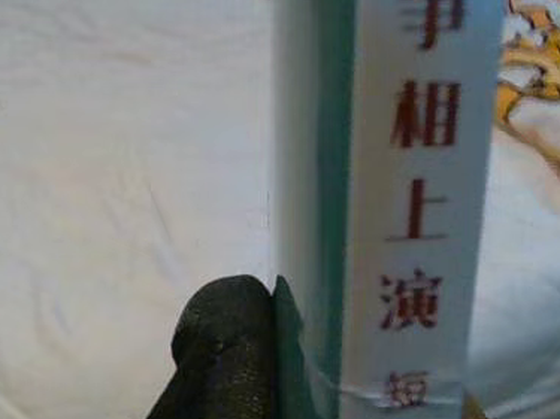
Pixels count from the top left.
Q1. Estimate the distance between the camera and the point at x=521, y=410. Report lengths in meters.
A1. 0.450 meters.

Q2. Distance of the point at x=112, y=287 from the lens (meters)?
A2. 0.431 meters.

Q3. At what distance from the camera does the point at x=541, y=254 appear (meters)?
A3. 0.460 meters.

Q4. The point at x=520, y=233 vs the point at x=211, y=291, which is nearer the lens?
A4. The point at x=211, y=291.

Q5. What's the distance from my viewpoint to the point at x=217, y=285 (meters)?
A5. 0.091 meters.

